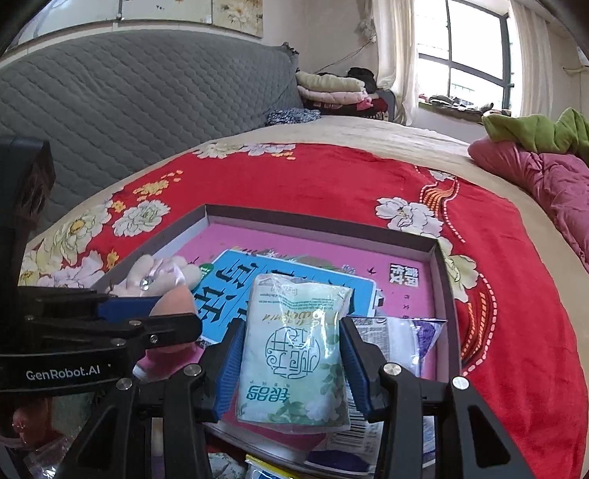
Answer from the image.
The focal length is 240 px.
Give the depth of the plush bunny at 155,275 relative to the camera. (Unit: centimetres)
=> 18.3 centimetres
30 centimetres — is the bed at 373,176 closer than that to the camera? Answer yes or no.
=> No
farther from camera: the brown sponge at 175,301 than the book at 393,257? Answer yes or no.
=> No
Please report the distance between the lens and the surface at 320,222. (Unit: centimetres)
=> 27.1 centimetres
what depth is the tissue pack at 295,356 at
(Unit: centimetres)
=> 9.6 centimetres
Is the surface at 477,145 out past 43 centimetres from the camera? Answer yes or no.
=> Yes
